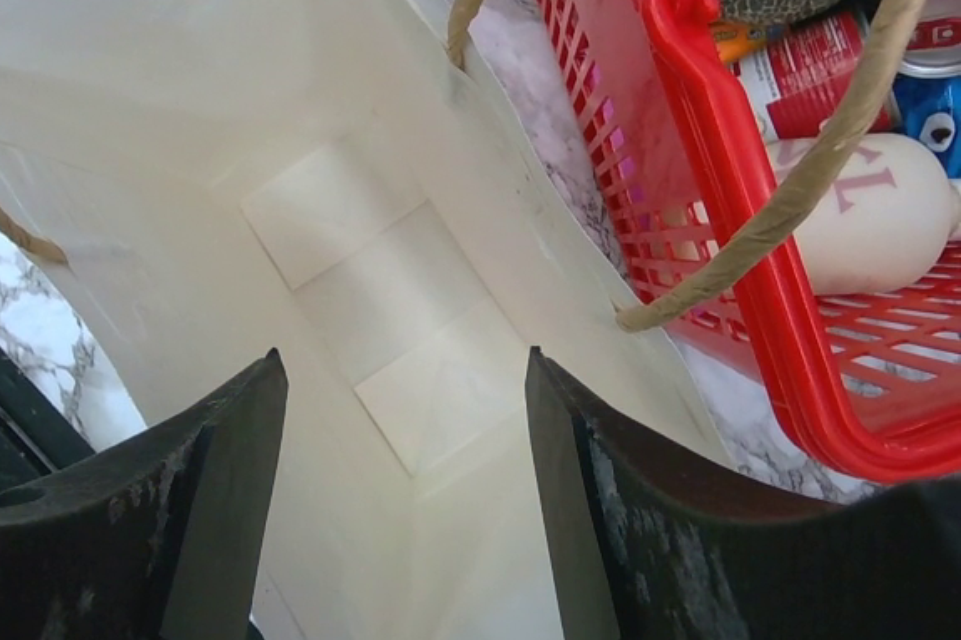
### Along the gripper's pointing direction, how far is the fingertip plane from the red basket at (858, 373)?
1.7 inches

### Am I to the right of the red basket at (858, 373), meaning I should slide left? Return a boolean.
false

